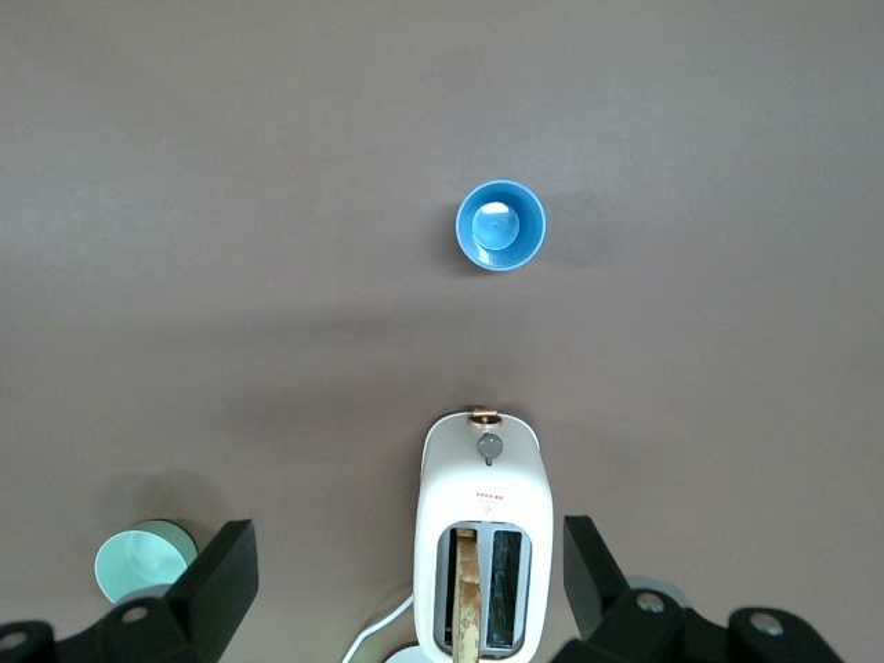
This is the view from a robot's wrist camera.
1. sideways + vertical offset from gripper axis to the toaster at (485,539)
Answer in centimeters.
5.2 cm right, 17.8 cm down.
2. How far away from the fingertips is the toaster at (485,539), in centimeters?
Around 37.9 cm.
